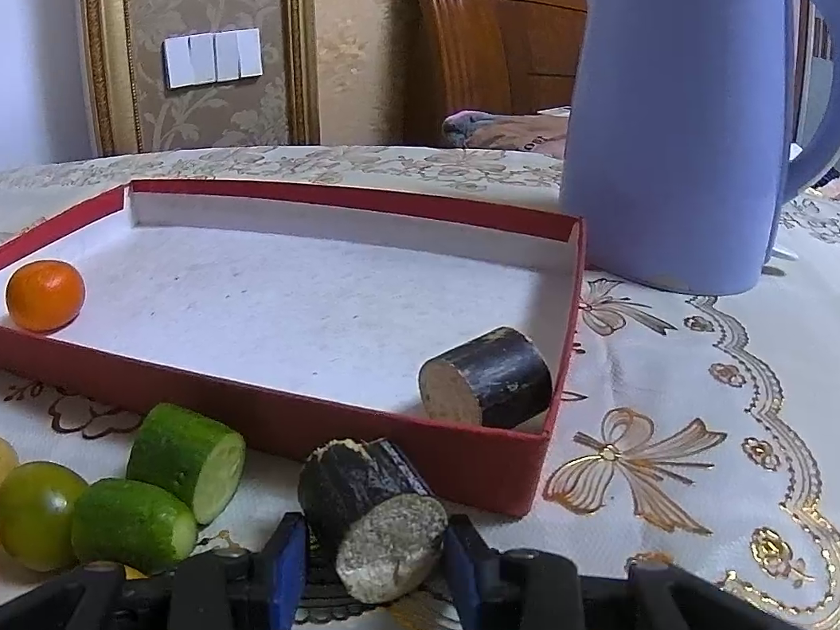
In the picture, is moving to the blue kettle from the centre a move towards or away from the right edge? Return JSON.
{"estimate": "towards"}
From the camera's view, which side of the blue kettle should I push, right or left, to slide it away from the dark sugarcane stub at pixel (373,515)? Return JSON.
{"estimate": "left"}
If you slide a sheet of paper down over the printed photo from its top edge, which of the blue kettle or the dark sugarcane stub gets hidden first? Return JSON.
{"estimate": "the blue kettle"}
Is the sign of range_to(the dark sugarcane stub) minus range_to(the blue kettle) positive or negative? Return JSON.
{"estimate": "negative"}
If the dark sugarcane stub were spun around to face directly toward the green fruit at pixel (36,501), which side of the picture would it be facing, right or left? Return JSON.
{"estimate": "left"}
